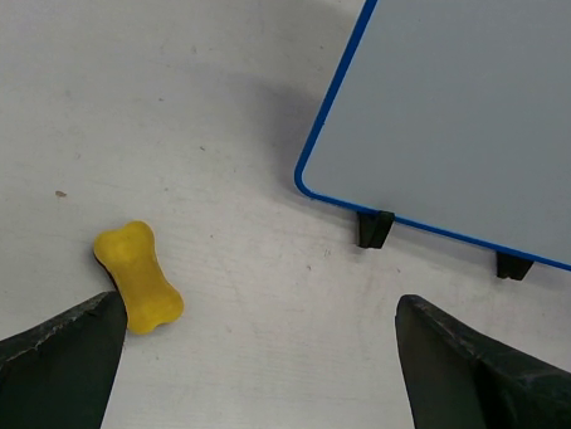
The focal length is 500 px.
The z-distance from the camera to the surface at (x=450, y=149) is 36.2 centimetres.
The surface at (x=377, y=278) and the surface at (x=401, y=107) sit about 14.1 centimetres from each other.
Comparing the surface at (x=401, y=107) with the surface at (x=377, y=278), the object at greater depth is the surface at (x=377, y=278).
The camera is separated from the surface at (x=394, y=58) by 32.0 centimetres.
The distance between the lens and the surface at (x=522, y=122) is 35.1 centimetres.
